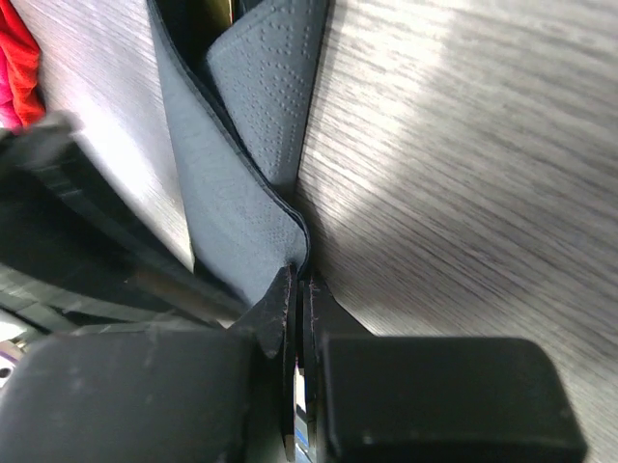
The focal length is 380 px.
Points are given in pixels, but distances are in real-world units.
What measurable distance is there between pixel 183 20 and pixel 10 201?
0.283ft

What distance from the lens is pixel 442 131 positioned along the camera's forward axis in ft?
0.237

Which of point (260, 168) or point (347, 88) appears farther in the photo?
point (260, 168)

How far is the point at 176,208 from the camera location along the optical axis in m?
0.244

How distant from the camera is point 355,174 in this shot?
3.84 inches

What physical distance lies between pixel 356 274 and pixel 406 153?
5.5 cm

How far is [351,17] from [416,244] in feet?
0.178

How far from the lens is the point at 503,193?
2.77 inches

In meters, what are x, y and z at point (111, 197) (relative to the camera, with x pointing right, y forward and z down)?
(-0.086, 0.162, -0.015)

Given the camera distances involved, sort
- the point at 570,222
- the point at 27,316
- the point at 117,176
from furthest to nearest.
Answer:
the point at 117,176, the point at 27,316, the point at 570,222

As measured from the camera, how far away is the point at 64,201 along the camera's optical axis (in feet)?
0.477

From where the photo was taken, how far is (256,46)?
91 mm

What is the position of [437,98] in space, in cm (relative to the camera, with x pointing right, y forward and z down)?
(2.3, 6.9, -2.4)

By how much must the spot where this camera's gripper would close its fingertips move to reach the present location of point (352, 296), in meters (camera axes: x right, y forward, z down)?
(0.018, -0.012, 0.006)

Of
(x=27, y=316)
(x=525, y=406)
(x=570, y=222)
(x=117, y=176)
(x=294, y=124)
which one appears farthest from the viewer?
(x=117, y=176)

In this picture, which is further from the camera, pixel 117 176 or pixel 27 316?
pixel 117 176

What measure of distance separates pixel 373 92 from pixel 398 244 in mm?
41

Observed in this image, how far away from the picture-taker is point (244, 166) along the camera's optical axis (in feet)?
0.405

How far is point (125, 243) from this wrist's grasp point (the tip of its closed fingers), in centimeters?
8.1

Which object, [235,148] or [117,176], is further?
[117,176]

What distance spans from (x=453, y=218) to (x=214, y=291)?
13.7cm

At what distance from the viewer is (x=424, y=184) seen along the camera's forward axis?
0.083m

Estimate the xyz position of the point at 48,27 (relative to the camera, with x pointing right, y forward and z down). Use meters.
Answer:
(-0.152, 0.217, -0.118)

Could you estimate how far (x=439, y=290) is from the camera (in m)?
0.100

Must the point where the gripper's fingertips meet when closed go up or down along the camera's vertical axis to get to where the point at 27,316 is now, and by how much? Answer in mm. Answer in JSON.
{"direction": "down", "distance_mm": 20}

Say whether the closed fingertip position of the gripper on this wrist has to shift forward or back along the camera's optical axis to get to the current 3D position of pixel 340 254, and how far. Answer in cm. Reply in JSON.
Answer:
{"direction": "back", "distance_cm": 2.3}

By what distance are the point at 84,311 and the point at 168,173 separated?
3.42 inches
